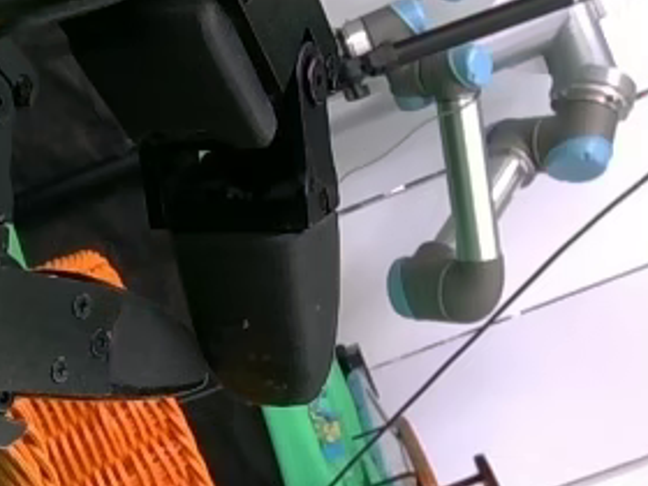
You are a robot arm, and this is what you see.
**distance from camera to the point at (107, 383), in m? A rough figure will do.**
Maybe 0.14 m.

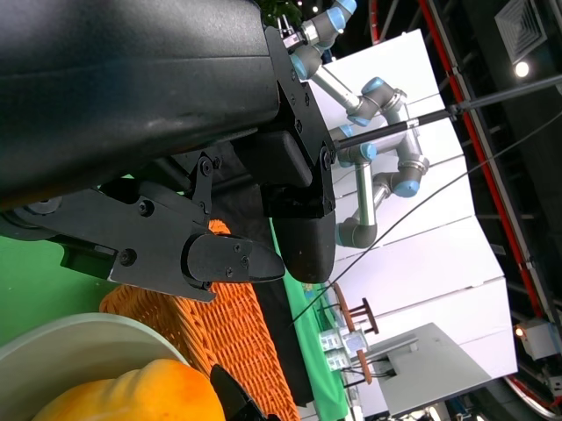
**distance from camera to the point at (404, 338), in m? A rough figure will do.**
Maybe 1.44 m.

